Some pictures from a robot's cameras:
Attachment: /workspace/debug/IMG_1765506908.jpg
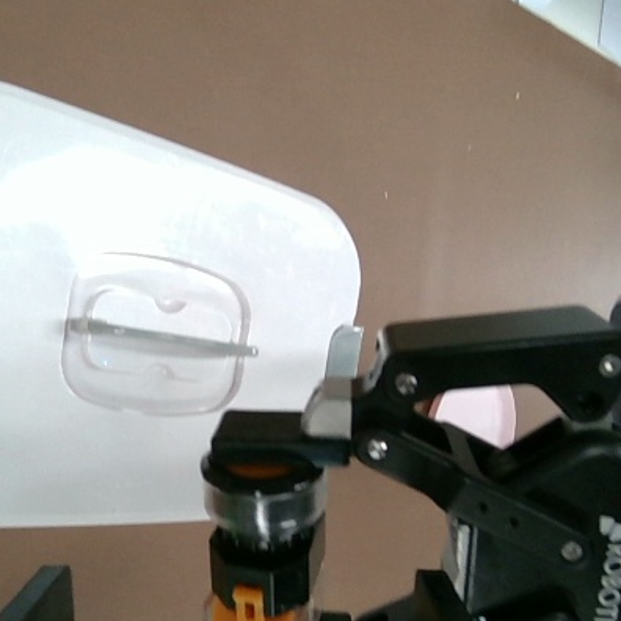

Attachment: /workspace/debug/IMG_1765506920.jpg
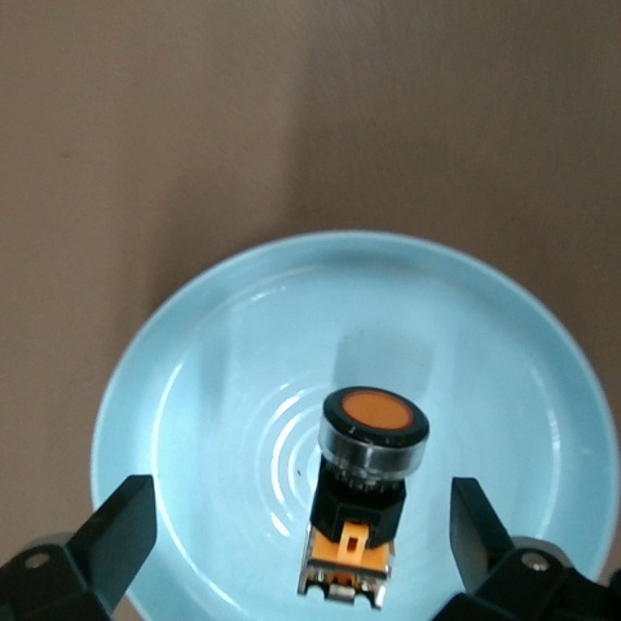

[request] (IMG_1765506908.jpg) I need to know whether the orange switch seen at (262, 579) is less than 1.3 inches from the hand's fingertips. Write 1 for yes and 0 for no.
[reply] 1
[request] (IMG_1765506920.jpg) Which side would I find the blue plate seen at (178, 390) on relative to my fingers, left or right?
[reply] left
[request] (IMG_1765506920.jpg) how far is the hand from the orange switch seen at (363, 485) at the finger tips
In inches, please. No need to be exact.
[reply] roughly 1 inch
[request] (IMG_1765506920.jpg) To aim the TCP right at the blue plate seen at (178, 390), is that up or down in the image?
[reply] up
